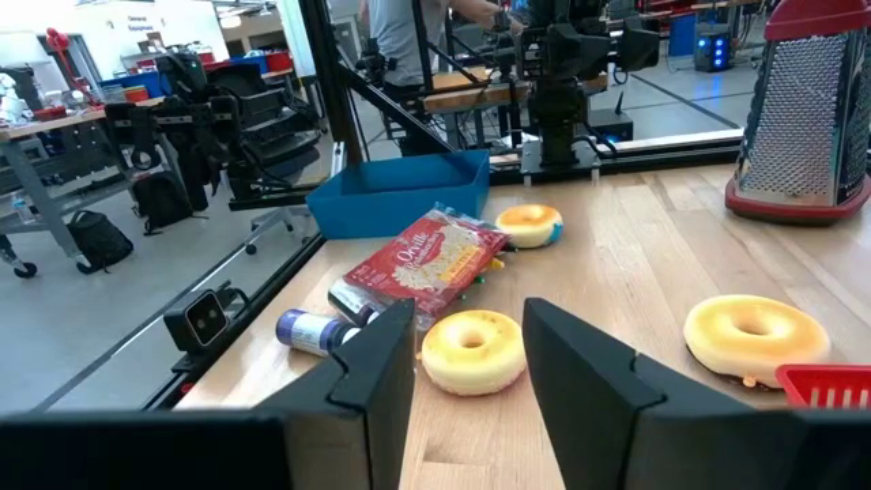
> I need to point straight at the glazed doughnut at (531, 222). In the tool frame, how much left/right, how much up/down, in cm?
10.7cm to the right, then 11.1cm down.
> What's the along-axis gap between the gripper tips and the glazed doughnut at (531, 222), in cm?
Around 41.4cm.
